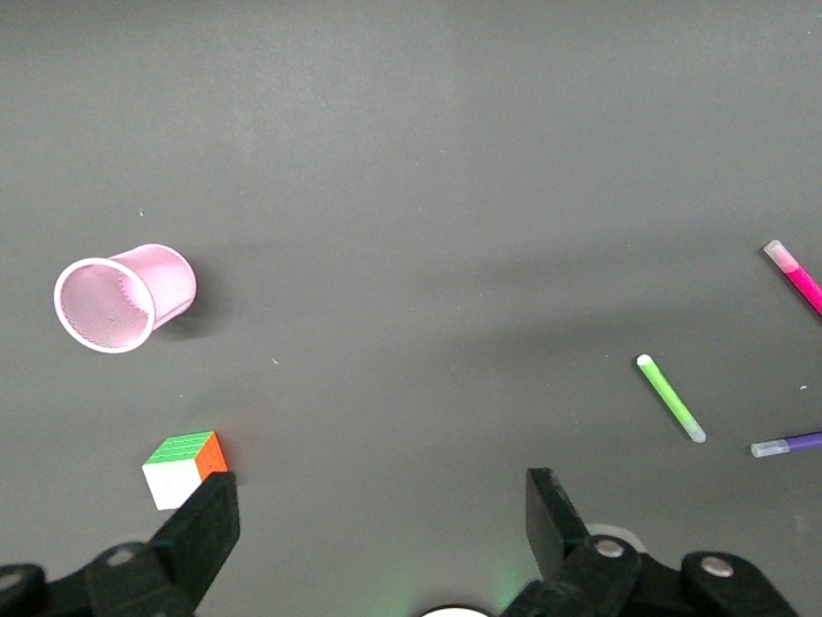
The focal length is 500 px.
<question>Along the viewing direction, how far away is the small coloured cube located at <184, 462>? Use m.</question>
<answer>0.540</answer>
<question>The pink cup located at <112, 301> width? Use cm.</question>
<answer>8.4</answer>
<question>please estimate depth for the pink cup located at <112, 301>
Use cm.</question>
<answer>50.6</answer>
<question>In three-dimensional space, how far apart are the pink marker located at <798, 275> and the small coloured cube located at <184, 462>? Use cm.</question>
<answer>68.5</answer>
